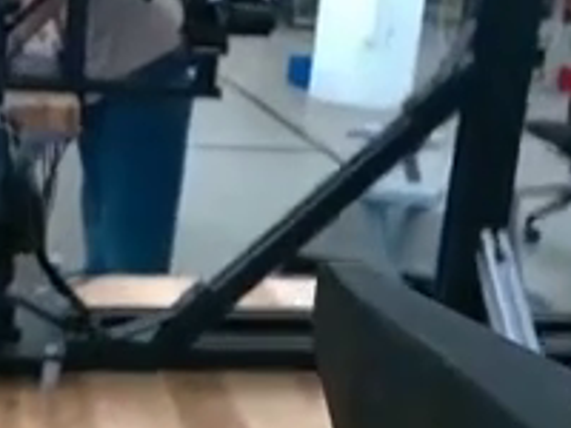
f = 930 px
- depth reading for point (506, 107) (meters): 0.687
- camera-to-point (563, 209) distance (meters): 4.124
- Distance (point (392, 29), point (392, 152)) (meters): 4.239
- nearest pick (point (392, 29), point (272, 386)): point (272, 386)
